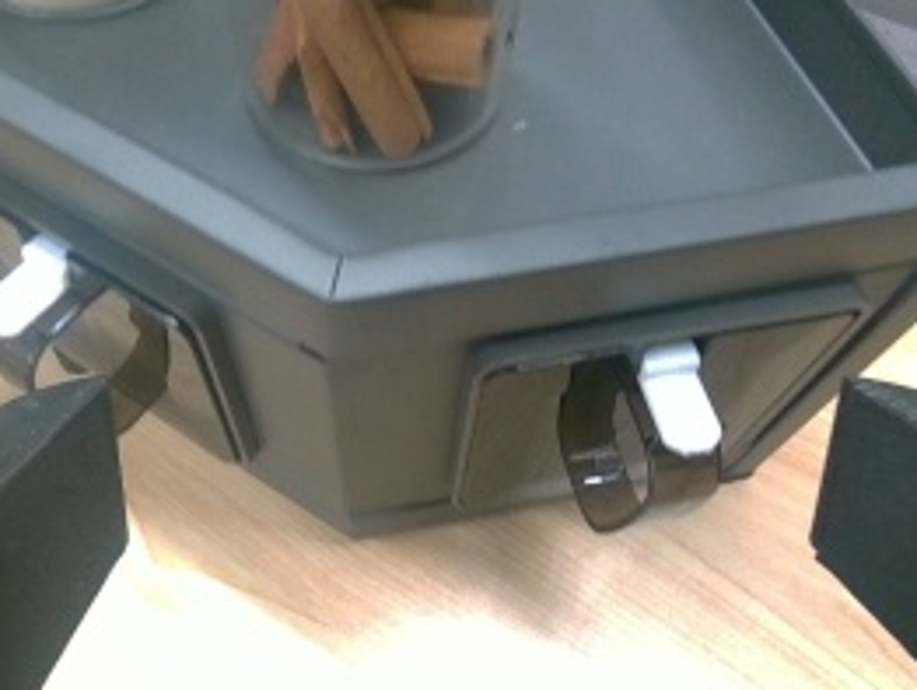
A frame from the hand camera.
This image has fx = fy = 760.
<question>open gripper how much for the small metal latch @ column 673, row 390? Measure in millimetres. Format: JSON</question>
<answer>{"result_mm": 11}</answer>
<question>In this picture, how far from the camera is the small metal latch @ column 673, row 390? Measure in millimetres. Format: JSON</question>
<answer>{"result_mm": 146}</answer>
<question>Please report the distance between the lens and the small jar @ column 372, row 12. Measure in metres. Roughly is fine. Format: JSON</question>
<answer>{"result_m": 0.13}</answer>
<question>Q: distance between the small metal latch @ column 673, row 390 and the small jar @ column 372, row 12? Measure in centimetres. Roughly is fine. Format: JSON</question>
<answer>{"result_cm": 9}</answer>
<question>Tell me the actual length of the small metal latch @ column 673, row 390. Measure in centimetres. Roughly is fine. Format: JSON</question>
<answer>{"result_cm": 2}</answer>
